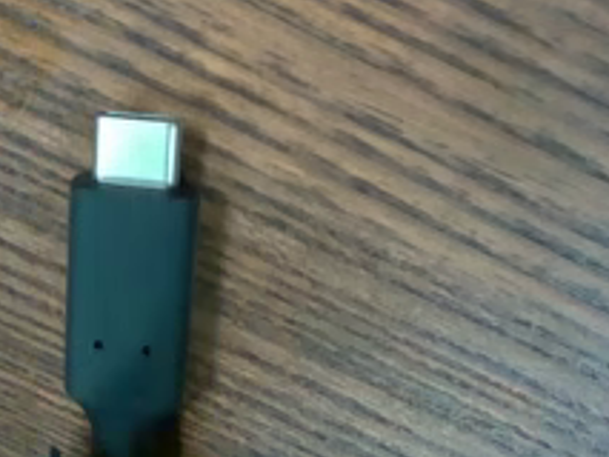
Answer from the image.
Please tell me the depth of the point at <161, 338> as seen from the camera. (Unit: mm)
about 92 millimetres
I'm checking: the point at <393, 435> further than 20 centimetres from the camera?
no
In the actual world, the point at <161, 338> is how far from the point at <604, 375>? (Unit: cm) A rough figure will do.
about 4 centimetres
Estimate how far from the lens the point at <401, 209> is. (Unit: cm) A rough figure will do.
about 9 centimetres
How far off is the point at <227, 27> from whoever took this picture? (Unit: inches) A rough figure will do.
about 3 inches
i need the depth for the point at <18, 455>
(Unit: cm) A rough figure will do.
about 10 centimetres
